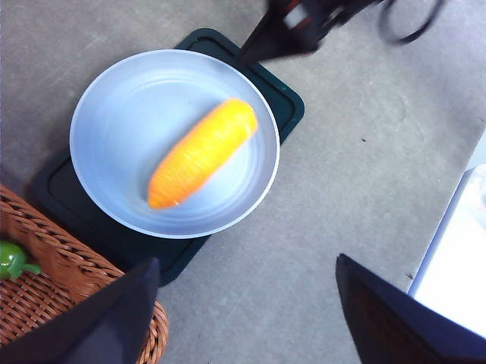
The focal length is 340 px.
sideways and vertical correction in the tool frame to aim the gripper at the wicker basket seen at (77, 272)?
Go 13.9 cm left and 9.4 cm down.
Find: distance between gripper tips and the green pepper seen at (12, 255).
My estimate: 24.2 cm.
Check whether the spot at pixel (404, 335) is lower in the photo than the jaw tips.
Yes.
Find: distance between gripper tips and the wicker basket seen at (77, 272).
My estimate: 21.2 cm.
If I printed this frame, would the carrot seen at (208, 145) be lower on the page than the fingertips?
No.
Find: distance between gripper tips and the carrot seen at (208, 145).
My estimate: 22.9 cm.
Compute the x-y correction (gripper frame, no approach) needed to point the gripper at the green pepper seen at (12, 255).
The gripper should go 18.8 cm left and 7.9 cm down.
